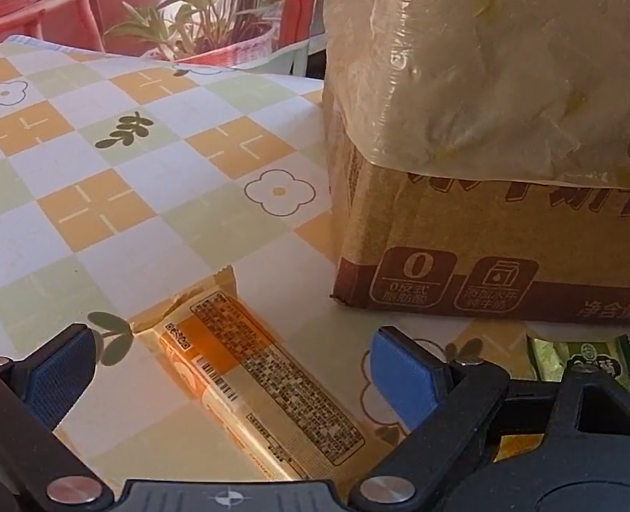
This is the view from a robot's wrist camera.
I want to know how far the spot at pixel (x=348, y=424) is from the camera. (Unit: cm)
20.0 centimeters
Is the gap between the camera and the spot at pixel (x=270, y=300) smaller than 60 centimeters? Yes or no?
yes
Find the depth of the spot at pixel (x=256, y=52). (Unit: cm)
99.7 centimeters
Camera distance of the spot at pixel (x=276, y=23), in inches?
38.9 inches
